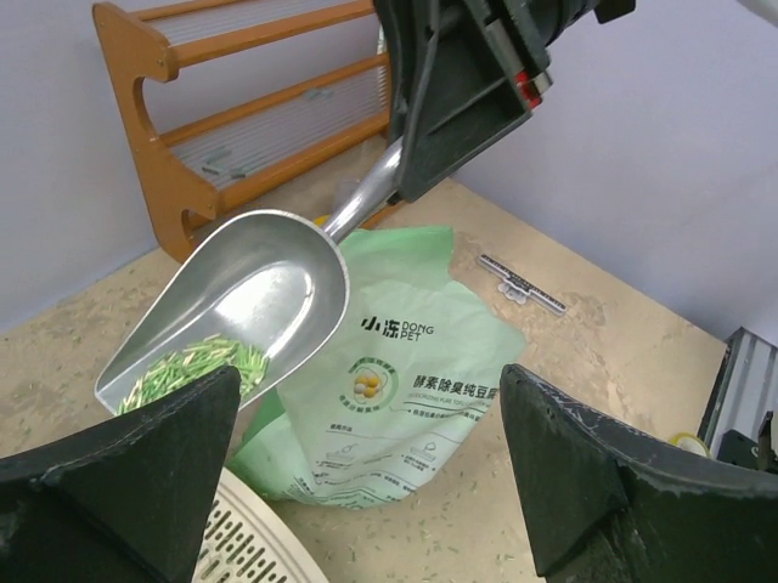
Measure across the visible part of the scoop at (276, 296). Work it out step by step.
Actual span ≈ 8.0 cm
Opposite edges: (213, 232), (323, 343)
Span in the image = √((323 - 213)² + (343 - 232)²) = 156 px
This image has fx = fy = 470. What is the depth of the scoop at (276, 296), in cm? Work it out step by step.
Depth = focal length · actual span / span in the image = 470 · 8.0 / 156 = 24.1 cm
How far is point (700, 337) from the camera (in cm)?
70.6
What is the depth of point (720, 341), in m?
0.71
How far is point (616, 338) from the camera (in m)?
0.68
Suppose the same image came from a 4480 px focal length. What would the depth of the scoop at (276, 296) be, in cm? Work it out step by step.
Depth = focal length · actual span / span in the image = 4480 · 8.0 / 156 = 229.7 cm
